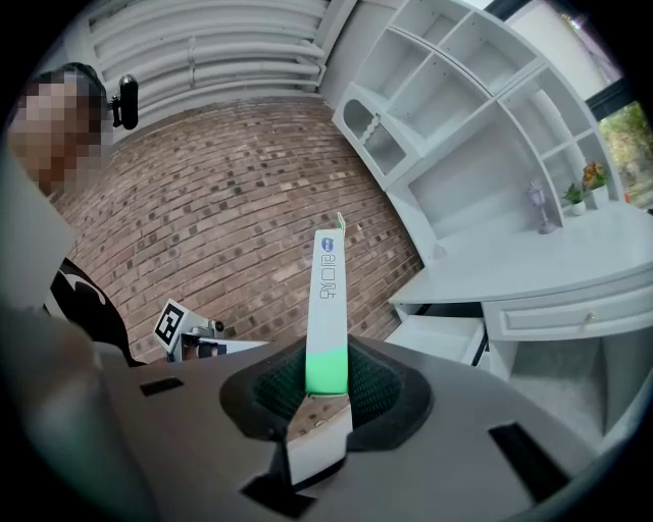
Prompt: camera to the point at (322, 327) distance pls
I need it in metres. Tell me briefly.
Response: The camera is separated from the point at (322, 327) by 0.094 metres.

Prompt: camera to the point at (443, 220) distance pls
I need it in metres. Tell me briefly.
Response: The camera is separated from the point at (443, 220) by 0.860 metres.

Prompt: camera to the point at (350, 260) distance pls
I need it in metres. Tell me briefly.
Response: The camera is separated from the point at (350, 260) by 0.797 metres.

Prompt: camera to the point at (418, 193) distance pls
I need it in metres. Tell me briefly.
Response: The camera is separated from the point at (418, 193) by 0.916 metres.

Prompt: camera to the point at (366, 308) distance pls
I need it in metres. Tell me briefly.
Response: The camera is separated from the point at (366, 308) by 0.769 metres.

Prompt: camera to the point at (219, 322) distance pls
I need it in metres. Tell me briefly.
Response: The camera is separated from the point at (219, 322) by 0.225 metres.

